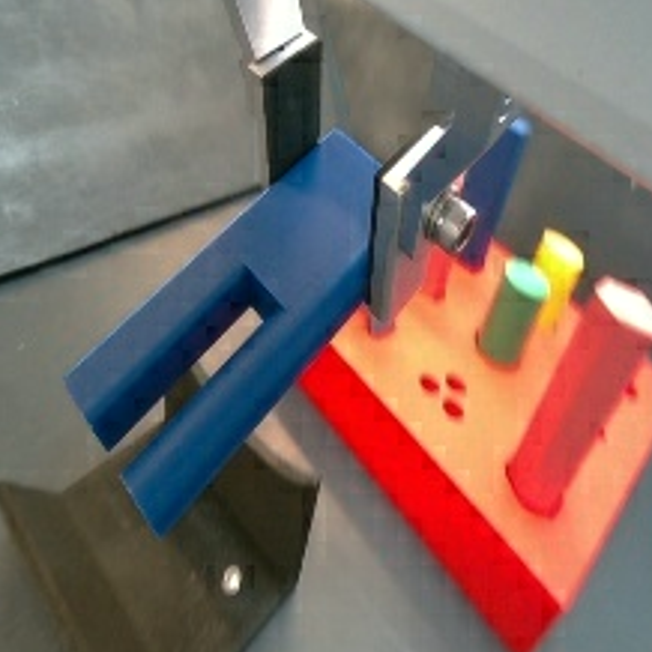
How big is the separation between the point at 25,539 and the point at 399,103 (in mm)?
556

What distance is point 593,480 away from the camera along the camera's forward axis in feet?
0.97

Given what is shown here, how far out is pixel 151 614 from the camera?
233 millimetres

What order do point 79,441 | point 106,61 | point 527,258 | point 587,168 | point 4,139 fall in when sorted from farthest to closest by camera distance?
point 527,258 > point 587,168 > point 106,61 > point 4,139 > point 79,441

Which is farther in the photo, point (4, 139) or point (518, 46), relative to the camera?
point (4, 139)

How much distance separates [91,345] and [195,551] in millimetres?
158

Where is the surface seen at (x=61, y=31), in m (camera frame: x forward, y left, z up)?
(0.414, 0.240, 0.200)

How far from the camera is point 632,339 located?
0.21 meters

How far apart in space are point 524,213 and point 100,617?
50.9cm

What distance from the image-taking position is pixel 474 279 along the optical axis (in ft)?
1.36

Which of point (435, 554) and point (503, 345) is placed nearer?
point (435, 554)

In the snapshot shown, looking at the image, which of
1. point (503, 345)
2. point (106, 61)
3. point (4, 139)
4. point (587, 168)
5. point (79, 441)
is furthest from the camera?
point (587, 168)

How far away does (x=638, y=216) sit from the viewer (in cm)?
47.9

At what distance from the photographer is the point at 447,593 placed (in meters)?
0.28

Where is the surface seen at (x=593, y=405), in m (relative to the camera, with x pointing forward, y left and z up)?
(0.232, -0.133, -0.029)

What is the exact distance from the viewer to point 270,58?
0.429 feet

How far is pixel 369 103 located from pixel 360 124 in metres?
0.03

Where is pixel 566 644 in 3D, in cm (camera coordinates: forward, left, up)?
(27.9, -14.4, -14.3)

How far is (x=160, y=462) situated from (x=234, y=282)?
43 mm

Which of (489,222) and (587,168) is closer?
(489,222)

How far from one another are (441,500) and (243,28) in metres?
0.23

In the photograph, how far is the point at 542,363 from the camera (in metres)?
0.36

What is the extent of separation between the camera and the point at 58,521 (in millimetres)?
241
